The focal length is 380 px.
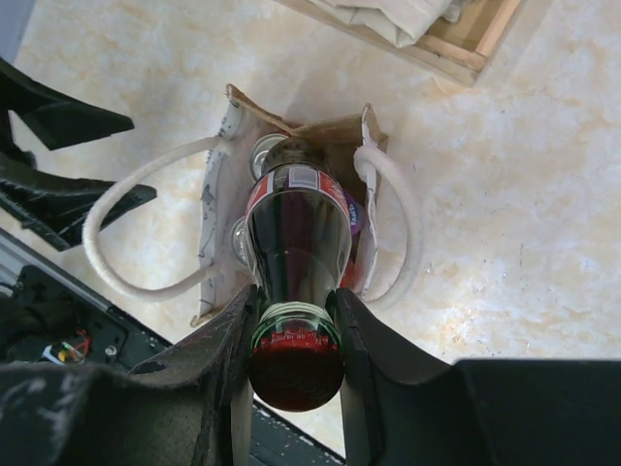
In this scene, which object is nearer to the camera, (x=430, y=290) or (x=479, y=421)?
(x=479, y=421)

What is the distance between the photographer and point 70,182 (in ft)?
0.876

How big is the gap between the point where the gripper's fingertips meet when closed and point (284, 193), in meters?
0.047

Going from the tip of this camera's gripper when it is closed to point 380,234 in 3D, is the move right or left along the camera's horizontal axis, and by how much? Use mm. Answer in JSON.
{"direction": "right", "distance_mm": 87}

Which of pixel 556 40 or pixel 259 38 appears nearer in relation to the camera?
pixel 556 40

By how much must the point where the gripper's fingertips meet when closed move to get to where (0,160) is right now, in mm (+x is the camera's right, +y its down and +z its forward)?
(-184, -66, 79)

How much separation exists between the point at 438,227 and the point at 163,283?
0.368m

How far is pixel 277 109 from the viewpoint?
1.536 feet

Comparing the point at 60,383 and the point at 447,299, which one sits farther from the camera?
the point at 447,299

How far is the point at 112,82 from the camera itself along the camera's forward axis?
51.7 cm

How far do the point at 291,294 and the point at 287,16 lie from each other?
0.434 metres

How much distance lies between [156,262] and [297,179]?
40.3 centimetres

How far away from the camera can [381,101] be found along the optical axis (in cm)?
44.0

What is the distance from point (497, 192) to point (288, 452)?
16.39 inches

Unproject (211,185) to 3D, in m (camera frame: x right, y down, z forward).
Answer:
(-0.090, -0.045, 0.343)

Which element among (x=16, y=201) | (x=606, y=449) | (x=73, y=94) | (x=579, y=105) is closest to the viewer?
(x=606, y=449)

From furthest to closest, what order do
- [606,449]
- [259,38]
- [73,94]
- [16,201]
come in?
[73,94] > [259,38] > [16,201] > [606,449]

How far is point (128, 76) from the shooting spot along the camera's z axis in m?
0.510

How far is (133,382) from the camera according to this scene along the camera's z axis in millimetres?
33

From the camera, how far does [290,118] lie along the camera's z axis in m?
0.466

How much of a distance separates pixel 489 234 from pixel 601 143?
0.144m

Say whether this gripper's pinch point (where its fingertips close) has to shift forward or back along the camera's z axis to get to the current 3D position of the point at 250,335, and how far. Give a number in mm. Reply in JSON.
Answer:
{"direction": "back", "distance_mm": 57}

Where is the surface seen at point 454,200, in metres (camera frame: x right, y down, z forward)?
(0.164, -0.041, 0.431)

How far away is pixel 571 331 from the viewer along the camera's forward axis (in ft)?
1.359

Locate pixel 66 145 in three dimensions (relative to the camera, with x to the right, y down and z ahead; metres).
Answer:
(-0.223, -0.083, 0.344)

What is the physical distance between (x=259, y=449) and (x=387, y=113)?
0.415 metres

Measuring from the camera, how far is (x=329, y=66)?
0.450m
